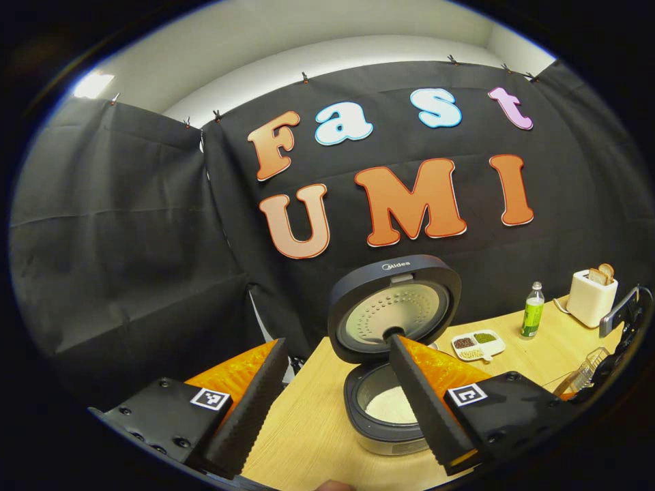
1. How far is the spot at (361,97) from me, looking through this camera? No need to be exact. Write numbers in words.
Seventy-one centimetres
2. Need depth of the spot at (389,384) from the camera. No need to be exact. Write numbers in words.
Thirty-three centimetres
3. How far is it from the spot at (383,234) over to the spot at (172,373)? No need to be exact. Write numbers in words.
Ninety-four centimetres
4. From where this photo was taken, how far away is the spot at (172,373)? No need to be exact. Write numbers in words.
Forty-seven centimetres
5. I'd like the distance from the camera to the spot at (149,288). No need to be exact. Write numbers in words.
Fifty-three centimetres
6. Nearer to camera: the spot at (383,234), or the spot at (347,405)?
The spot at (347,405)
